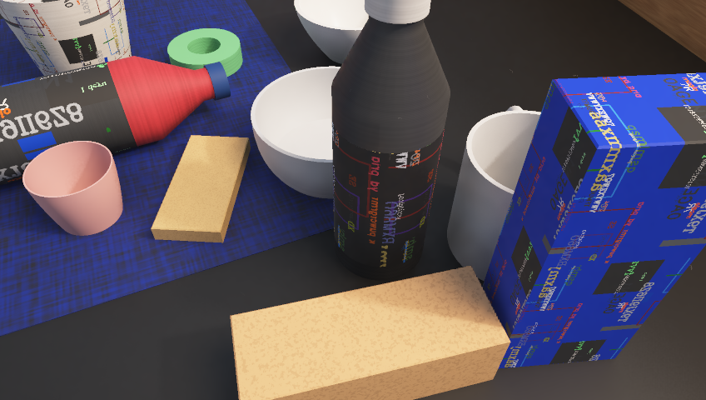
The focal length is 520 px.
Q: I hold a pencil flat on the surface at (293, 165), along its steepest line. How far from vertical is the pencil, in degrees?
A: ~2°
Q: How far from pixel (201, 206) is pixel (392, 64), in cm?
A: ~19.2 centimeters
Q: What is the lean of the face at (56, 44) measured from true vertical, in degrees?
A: ~8°
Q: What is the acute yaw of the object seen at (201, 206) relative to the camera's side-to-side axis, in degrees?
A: ~87°
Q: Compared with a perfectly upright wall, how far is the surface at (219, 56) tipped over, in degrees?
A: ~89°
